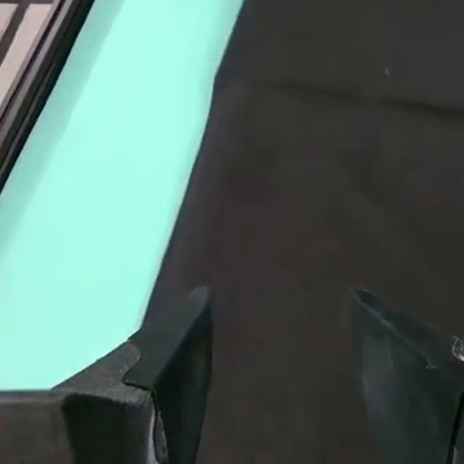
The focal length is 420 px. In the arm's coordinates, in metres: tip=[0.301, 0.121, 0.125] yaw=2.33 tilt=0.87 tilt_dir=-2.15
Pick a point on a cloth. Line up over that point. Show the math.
Cloth: at (405, 193)
Where the gripper would land: (326, 383)
Error right in the picture ≈ 0.057 m
Error up in the picture ≈ 0.101 m
Picture right, in the arm's axes = (cos(yaw), sin(yaw)) = (cos(2.33), sin(2.33)) = (-0.688, 0.725)
Picture up, in the arm's axes = (-sin(yaw), cos(yaw)) = (-0.725, -0.688)
Move = error right × picture right + error up × picture up = 0.057 × (-0.688, 0.725) + 0.101 × (-0.725, -0.688) = (-0.112, -0.028) m
Goal = tip + move = (0.301, 0.121) + (-0.112, -0.028) = (0.189, 0.093) m
Length of the move = √((-0.112)² + (-0.028)²) = 0.115 m
Lined up already (within 0.02 m)? 0.115 ≥ 0.02, so no
